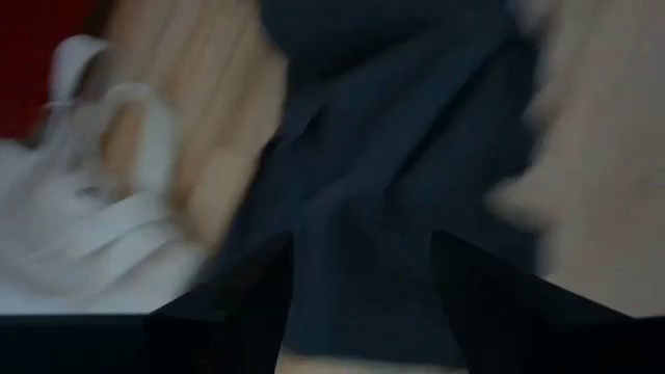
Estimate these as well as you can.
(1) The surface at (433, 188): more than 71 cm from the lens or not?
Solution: nope
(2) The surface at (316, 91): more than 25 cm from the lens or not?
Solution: yep
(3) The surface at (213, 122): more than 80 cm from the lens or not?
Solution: nope
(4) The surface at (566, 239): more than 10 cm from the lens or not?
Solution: yep
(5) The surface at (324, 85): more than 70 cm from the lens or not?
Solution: nope
